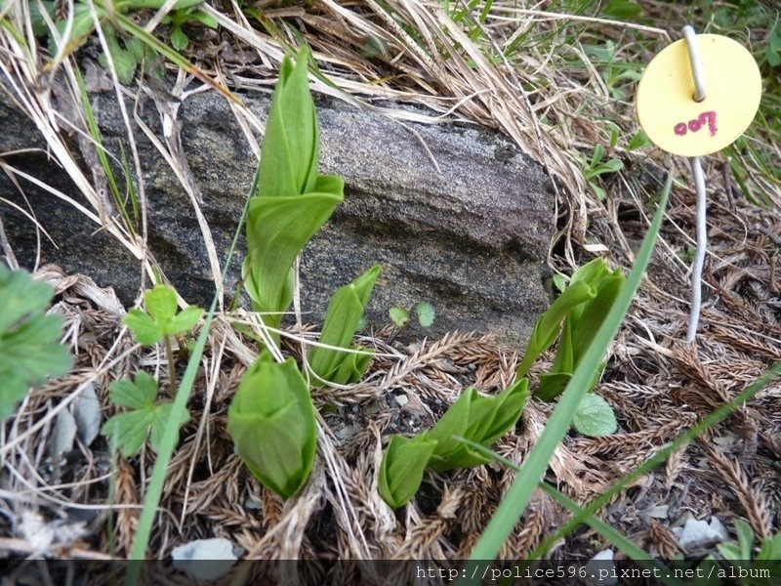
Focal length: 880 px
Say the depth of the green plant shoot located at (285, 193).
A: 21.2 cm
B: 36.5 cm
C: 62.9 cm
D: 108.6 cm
A

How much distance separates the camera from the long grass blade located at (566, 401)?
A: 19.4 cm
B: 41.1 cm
A

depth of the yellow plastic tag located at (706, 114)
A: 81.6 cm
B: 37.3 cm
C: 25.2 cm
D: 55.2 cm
C

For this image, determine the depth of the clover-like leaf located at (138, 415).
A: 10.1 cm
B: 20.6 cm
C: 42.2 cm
B

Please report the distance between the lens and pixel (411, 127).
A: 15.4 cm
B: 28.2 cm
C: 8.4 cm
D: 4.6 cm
B

